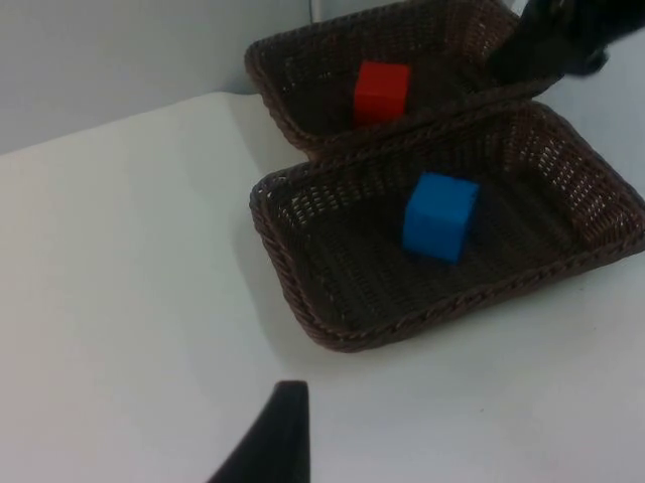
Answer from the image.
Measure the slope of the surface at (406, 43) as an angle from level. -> 73 degrees
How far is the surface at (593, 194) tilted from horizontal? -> 73 degrees
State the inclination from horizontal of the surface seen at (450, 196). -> 0 degrees
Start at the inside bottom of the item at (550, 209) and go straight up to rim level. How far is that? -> 5.2 cm
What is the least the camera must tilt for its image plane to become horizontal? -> 41 degrees
